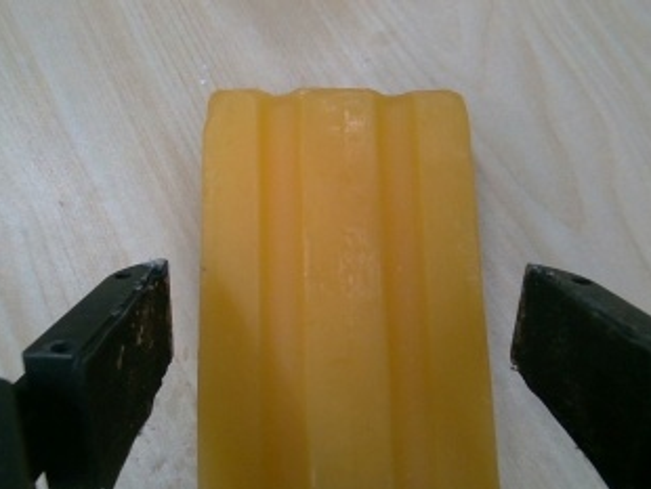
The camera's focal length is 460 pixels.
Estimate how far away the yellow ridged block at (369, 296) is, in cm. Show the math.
Actual size ~ 7.0 cm
Endpoints: (202, 296), (481, 296)
Size in pixels = 481 - 202 = 279 px
Depth = focal length * actual size / size in pixels = 460 * 7.0 / 279 = 11.5 cm
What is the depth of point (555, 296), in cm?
8.2
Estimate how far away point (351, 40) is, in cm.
15.7
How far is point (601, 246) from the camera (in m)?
0.150
